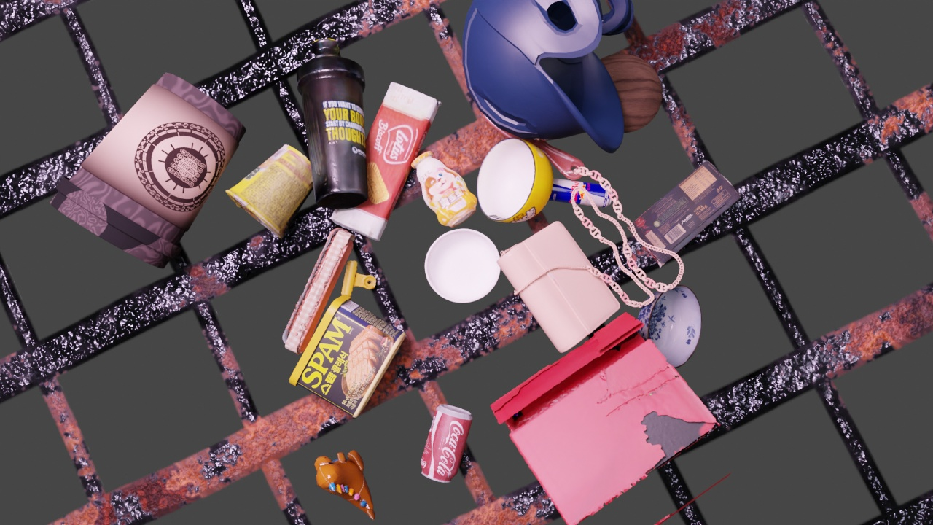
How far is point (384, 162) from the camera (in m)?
0.949
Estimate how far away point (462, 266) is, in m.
0.920
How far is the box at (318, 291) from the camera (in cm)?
94.4
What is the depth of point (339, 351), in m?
0.888
